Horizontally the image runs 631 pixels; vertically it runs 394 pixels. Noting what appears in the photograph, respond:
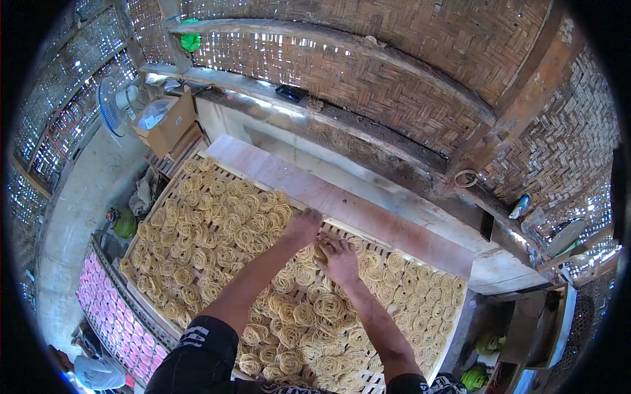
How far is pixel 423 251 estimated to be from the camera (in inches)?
24.37

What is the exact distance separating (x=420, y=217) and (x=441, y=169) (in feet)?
0.798

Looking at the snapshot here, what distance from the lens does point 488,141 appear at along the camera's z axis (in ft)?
1.300

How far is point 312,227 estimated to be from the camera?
1.713 feet

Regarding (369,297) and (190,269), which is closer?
(369,297)

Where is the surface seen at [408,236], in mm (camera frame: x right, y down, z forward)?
(325, 151, 655)

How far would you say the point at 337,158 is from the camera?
0.747 meters

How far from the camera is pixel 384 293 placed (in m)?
0.538

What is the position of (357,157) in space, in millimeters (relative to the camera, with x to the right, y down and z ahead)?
(152, -138, 728)

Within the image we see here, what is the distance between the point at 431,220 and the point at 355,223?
0.364m

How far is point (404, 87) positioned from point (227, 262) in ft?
2.457

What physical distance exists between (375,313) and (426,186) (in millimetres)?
517

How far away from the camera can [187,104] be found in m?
0.743

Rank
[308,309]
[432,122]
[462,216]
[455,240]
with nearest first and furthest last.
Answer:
[308,309] < [432,122] < [462,216] < [455,240]

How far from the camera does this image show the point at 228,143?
0.748 meters

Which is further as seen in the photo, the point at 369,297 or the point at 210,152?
the point at 210,152

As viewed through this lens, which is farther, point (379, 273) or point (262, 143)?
point (262, 143)

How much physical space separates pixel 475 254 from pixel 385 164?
0.672 meters

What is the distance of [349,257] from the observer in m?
0.494

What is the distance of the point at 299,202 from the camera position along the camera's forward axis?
2.099ft

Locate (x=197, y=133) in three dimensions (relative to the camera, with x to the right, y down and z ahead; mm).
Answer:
(-681, -349, 971)

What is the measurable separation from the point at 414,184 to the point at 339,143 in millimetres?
323

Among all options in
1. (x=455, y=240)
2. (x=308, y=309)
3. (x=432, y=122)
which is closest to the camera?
(x=308, y=309)
